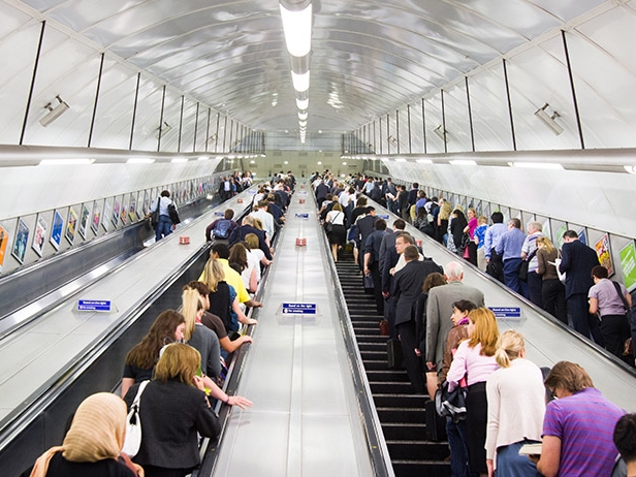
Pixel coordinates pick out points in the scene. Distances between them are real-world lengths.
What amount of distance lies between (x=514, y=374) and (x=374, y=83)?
603 inches

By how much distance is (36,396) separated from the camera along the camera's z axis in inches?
165

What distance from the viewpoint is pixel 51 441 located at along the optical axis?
4.44m

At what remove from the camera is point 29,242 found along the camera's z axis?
11.6 metres

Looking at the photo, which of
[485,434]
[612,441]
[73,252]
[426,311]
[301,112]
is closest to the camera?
[612,441]

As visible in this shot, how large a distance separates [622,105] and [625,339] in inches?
139

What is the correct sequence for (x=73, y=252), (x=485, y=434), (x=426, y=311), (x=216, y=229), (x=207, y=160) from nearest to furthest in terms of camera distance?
(x=485, y=434), (x=426, y=311), (x=216, y=229), (x=73, y=252), (x=207, y=160)

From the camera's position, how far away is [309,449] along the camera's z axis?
383cm

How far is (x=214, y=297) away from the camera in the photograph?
18.2 ft

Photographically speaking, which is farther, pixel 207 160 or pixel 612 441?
pixel 207 160

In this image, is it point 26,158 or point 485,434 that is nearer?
point 485,434

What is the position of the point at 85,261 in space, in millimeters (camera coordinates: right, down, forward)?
(-7187, 716, 13936)

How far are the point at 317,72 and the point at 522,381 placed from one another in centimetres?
1637

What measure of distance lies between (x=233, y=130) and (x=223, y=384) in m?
30.8

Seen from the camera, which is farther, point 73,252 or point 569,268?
point 73,252

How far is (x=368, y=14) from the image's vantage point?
965cm

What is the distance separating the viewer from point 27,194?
1092 cm

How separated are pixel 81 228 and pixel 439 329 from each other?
504 inches

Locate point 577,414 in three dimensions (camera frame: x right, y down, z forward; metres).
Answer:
(1.62, 1.10, 2.96)

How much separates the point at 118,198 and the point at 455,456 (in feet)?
52.5

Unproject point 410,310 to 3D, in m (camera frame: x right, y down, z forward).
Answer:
(1.19, 0.93, 6.05)

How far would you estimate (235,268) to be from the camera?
6500 mm

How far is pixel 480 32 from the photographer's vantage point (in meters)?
8.22
